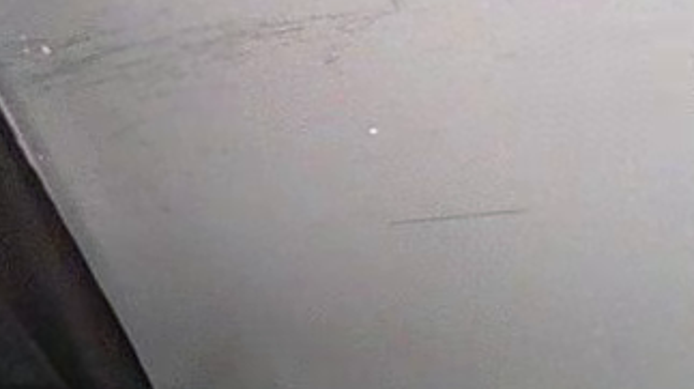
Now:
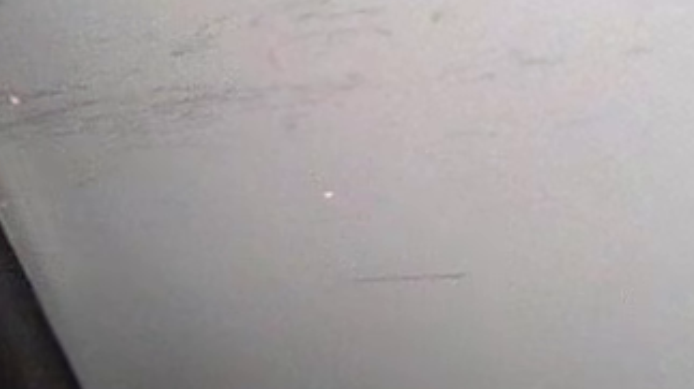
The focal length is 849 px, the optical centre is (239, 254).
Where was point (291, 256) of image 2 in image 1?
[336, 199]
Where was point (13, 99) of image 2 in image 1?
[45, 49]
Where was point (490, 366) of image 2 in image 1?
[553, 307]
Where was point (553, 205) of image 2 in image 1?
[617, 129]
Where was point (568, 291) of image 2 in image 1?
[636, 223]
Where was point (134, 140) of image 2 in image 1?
[168, 84]
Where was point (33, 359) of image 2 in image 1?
[79, 317]
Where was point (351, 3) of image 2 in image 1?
out of view
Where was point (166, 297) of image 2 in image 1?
[210, 248]
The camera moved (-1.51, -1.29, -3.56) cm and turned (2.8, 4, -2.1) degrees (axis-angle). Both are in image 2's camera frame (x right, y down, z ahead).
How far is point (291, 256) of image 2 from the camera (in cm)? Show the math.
In image 1: (336, 199)
Lens distortion: small
Without the rotation = (336, 199) rotated by (-2.8, -4, 2.1) degrees = (277, 243)
Disparity in x = 277 − 291 = -14 px
Pixels from centre = 277 − 239 = 38 px
Depth = (focal length × move right − pixels from centre × move ahead) / disparity = (849 × (-1.51) − 38 × (-3.56)) / (-14) = (-1281.99 − (-135.28)) / (-14) = -1146.71 / (-14) = 81.9 cm
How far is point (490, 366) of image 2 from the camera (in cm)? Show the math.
In image 1: (553, 307)
Lens distortion: small
Without the rotation = (553, 307) rotated by (-2.8, -4, 2.1) degrees = (486, 357)
Disparity in y = 357 − 366 = -9 px, too small to triangulate
Depth by eye ≈ 79.0 cm
